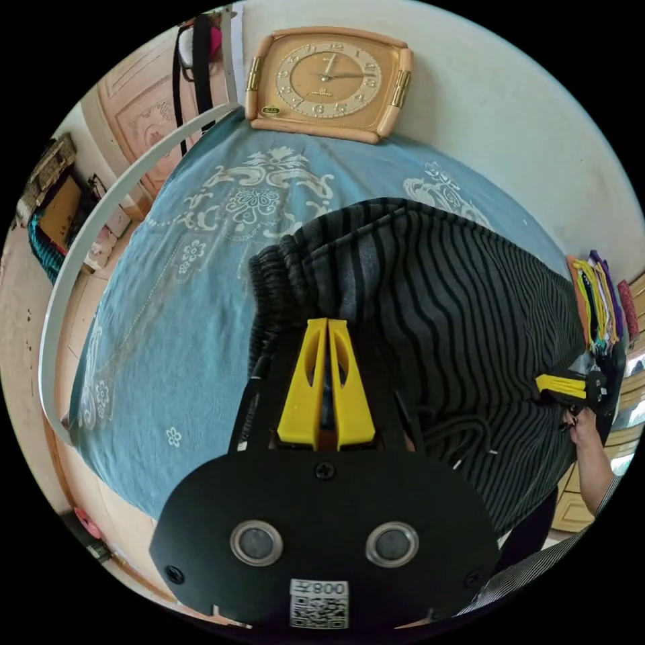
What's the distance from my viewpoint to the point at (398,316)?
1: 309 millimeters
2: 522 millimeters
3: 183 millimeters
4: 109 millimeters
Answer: 3: 183 millimeters
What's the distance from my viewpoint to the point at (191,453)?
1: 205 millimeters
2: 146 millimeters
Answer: 2: 146 millimeters
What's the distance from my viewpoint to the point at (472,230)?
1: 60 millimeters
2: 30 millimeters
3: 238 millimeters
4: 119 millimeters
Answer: 3: 238 millimeters
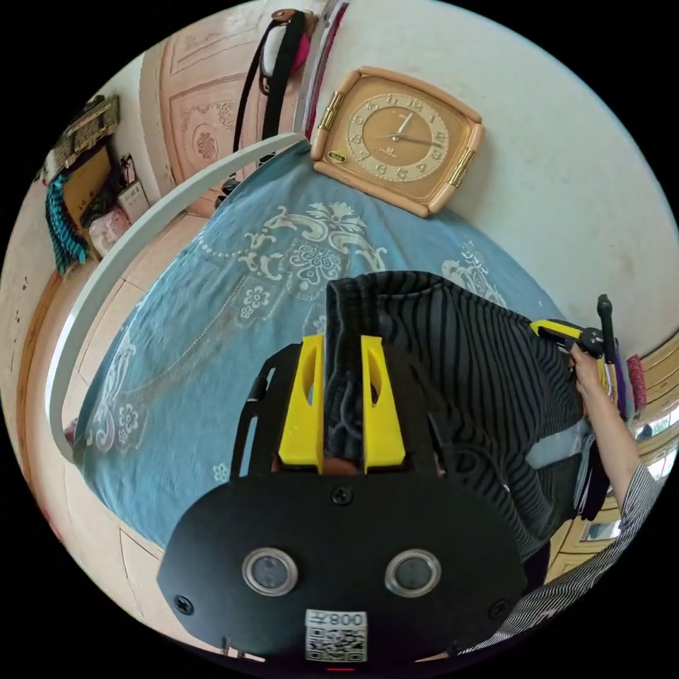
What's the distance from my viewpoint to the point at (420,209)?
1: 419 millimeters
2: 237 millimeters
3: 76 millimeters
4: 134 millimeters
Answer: 1: 419 millimeters
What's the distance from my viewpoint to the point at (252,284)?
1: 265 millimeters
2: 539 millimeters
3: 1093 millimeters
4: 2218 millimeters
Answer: 1: 265 millimeters
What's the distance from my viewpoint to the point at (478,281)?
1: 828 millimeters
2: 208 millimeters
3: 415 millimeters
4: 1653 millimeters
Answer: 3: 415 millimeters
